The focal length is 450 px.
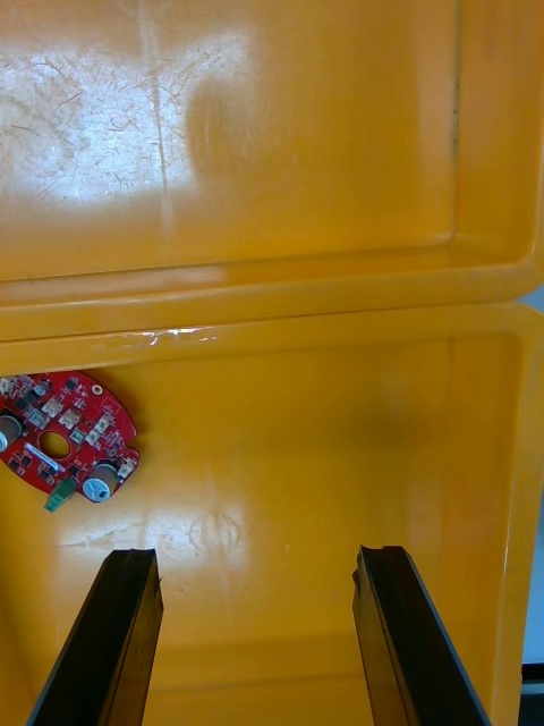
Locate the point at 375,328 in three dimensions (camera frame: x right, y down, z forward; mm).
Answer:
(48, -10, 187)

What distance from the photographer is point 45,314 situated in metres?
0.18

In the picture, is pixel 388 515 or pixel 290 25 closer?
pixel 290 25

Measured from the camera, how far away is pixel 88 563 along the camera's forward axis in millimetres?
294

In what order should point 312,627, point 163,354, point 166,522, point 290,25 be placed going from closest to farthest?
point 163,354
point 290,25
point 166,522
point 312,627

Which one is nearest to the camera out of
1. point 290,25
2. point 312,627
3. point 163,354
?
point 163,354

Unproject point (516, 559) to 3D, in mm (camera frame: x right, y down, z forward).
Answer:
(129, 105, 223)

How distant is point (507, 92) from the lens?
187 millimetres

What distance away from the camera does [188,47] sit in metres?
0.21

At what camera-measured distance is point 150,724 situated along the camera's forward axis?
0.32 metres

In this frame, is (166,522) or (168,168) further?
(166,522)

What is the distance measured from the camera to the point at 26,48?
21.2 centimetres

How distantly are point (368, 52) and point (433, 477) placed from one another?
0.24 metres

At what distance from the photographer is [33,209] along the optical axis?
0.23m

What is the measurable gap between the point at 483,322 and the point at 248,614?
9.90 inches

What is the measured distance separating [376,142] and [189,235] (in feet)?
0.35

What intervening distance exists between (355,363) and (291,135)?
128 millimetres

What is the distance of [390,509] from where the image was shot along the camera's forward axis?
28.7cm

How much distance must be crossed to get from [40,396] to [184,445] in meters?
0.09

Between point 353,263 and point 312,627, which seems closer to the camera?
point 353,263

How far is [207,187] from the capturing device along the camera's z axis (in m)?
0.23

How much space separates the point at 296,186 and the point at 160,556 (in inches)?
9.66

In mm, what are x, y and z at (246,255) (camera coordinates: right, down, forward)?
(-8, -52, 242)
